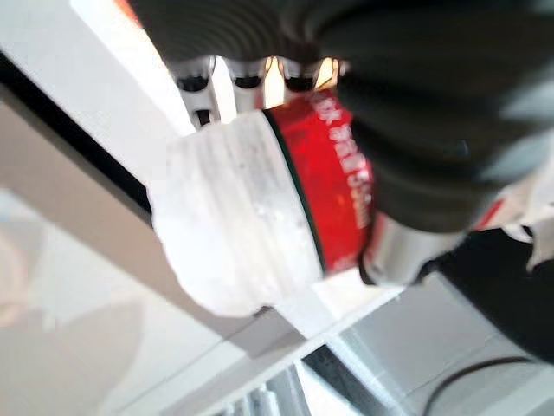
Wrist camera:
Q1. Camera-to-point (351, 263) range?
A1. The camera depth at point (351, 263) is 97 millimetres.

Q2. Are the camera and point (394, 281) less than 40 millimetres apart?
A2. No

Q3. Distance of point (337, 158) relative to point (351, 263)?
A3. Taking depth into account, point (351, 263) and point (337, 158) are 38 millimetres apart.

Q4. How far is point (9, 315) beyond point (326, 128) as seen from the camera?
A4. The range offset of point (9, 315) beyond point (326, 128) is 151 millimetres.

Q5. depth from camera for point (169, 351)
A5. From the lens, point (169, 351) is about 306 millimetres away.

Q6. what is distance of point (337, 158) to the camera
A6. The distance between the lens and point (337, 158) is 83 millimetres.

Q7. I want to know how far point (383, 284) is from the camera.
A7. The distance from the camera to point (383, 284) is 98 millimetres.

